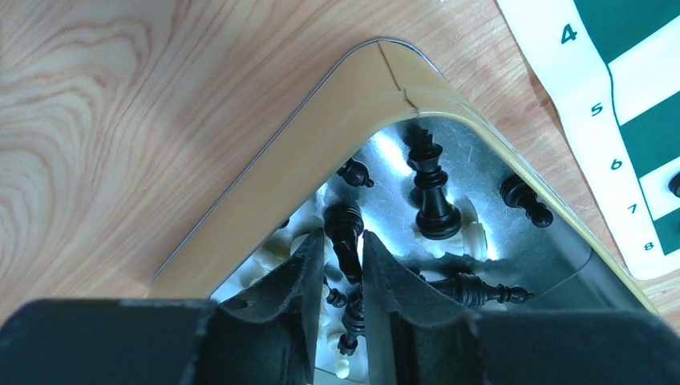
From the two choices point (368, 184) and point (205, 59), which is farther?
point (368, 184)

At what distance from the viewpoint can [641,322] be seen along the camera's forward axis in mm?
35

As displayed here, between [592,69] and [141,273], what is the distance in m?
0.22

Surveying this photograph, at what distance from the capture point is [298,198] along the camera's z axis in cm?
8.3

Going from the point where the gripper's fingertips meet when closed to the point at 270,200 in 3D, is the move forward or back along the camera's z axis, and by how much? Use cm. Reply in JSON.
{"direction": "back", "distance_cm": 5.1}

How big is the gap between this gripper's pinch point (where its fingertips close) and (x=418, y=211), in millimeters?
37

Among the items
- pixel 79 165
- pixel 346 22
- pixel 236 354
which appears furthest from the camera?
pixel 79 165

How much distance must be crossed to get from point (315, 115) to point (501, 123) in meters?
0.08

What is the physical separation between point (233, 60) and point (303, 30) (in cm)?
2.6

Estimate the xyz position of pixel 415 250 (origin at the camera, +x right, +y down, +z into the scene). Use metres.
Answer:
(0.035, 0.028, 0.176)

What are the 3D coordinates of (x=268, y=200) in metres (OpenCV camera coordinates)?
(-0.023, 0.001, 0.101)

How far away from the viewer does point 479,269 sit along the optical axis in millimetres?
190

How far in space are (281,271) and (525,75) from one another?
11.4 centimetres

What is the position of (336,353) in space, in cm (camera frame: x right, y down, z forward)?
(-0.6, 9.5, 20.9)

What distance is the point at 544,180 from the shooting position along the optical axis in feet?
0.53

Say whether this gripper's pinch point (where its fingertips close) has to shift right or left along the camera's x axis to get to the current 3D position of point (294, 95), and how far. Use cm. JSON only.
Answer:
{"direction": "left", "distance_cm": 1.8}

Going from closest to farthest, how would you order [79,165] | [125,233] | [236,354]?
[236,354] → [79,165] → [125,233]

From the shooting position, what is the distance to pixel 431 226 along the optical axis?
0.479 ft

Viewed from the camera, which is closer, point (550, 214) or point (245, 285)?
point (550, 214)

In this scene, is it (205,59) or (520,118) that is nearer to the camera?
(205,59)

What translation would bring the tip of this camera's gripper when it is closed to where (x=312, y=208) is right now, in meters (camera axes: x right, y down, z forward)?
(-0.013, -0.012, 0.001)

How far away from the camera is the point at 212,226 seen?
14.4cm

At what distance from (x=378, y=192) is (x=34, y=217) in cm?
15.1

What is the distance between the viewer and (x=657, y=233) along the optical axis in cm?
19.0

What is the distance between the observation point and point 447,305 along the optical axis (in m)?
0.07

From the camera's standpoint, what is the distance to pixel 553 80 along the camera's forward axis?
0.13 metres
